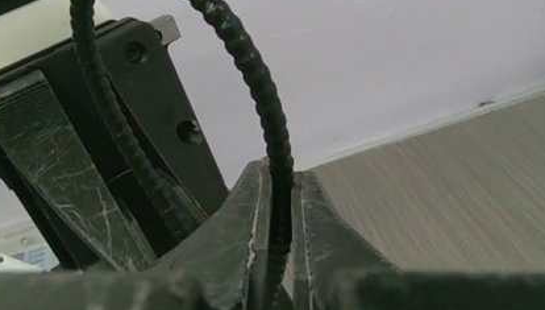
What's the camera's distance to the surface at (335, 45)? Give it in cm.
Roughly 77.2 centimetres from the viewpoint.
In this picture, how far from the camera is the surface at (500, 144)? Give it in cm.
74.5 centimetres.
I need to know: is the surface at (87, 168) over 40 centimetres from the camera?
No
How far off is the surface at (529, 60) from whoever took this picture? Give it in cm.
Maybe 87.3 centimetres.
Please tell me the depth of the surface at (152, 53) as seen from the camera. Give it in cm.
19.1 centimetres.
Do you think the surface at (366, 147) or the surface at (494, 189) is closer to the camera?
The surface at (494, 189), by the look of it.
